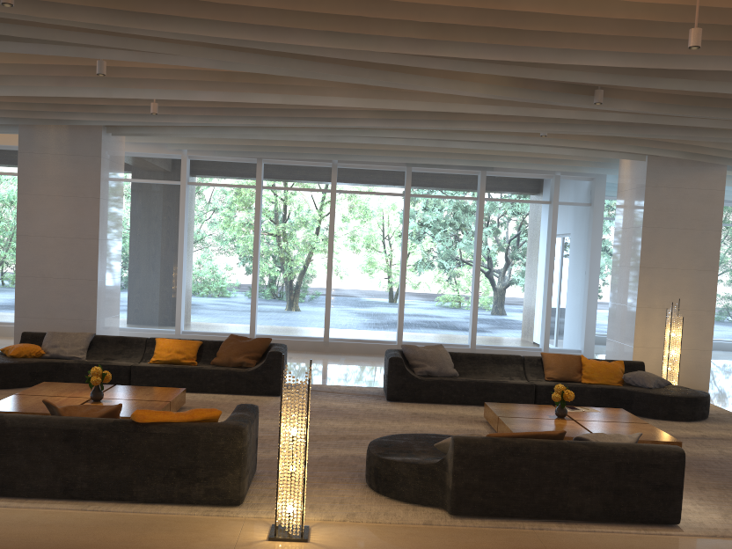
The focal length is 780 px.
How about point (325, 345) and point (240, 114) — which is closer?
point (240, 114)

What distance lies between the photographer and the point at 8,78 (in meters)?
9.06

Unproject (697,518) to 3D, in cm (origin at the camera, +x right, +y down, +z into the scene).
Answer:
(247, 182, 577)

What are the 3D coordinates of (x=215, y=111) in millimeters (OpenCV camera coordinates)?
(-1982, -2152, 10385)

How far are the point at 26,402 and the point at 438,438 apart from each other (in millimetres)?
4095

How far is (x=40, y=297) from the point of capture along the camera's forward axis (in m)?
11.9

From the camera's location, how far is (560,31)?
6190 mm

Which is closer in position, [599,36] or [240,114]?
[599,36]

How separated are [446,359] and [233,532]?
223 inches

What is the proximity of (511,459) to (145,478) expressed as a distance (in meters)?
2.58

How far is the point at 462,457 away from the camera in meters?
5.45

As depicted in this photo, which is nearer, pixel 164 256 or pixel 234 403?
pixel 234 403

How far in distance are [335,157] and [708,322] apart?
6.77 metres

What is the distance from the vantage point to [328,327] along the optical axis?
14.5 meters

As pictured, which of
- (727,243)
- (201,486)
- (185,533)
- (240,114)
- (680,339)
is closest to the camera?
(185,533)

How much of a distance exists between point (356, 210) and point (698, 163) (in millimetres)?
5894

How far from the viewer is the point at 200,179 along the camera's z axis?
14.6 metres

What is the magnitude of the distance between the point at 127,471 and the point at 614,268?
993cm

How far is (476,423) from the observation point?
8745mm

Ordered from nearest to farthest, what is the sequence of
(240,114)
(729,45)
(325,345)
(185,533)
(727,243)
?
(185,533) < (729,45) < (240,114) < (325,345) < (727,243)

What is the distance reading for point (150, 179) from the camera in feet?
47.5

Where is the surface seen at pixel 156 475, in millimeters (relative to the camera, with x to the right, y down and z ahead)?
(-1472, 1410, 5414)

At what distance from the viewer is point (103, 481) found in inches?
213
